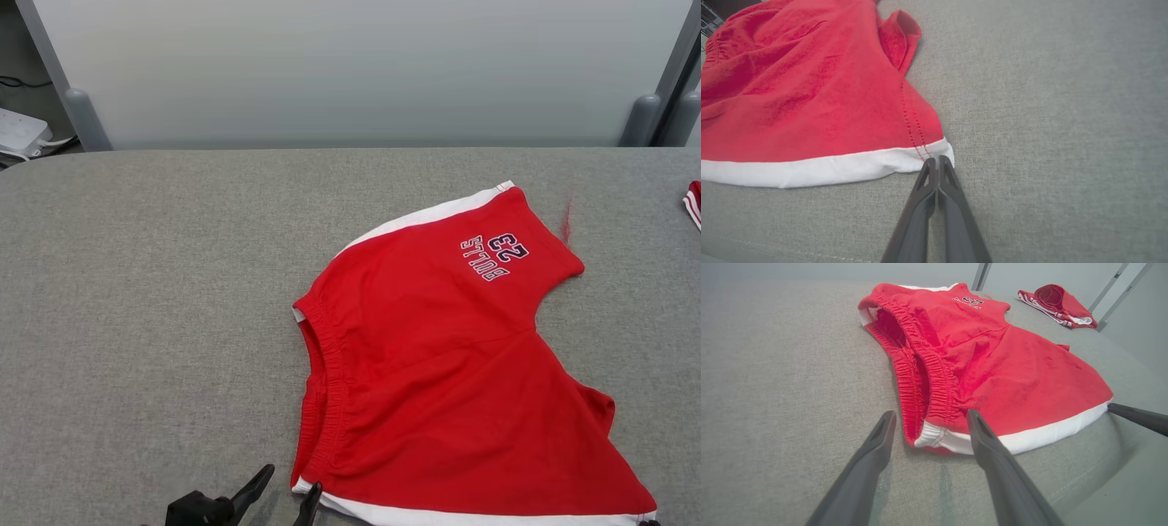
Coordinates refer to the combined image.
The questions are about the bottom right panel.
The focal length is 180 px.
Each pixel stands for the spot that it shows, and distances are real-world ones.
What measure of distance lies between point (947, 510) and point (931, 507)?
0.041 feet

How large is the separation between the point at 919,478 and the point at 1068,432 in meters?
0.17

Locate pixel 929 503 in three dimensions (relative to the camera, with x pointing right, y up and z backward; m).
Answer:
(-0.003, -0.073, -0.129)

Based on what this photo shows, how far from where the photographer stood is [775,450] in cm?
12.2

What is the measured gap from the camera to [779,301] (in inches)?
9.18

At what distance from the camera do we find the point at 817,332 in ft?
0.66

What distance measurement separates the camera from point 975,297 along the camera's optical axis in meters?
0.37

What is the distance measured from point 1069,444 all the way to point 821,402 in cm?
25.6

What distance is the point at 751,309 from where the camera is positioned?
20.9 cm

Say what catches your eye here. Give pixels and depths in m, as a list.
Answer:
- waistband [919, 372]: 0.167 m

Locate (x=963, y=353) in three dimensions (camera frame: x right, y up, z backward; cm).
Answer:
(2.8, 4.8, -17.4)

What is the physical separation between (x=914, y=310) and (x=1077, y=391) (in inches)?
9.03

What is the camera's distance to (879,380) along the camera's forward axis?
0.584 feet

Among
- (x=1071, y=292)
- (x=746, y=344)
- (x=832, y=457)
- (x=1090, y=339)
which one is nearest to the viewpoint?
(x=832, y=457)

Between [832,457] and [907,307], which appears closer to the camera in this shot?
[832,457]

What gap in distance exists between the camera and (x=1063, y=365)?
24.7cm

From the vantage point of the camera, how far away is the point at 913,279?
66.1 centimetres

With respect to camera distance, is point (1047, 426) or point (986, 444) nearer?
point (986, 444)
